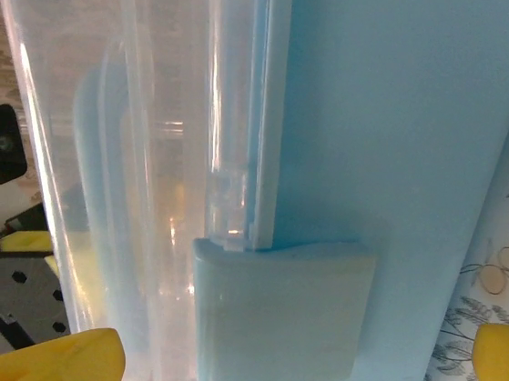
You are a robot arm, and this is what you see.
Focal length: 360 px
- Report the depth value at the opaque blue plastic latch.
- 8.2 cm
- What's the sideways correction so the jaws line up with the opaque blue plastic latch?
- left: 0.4 cm
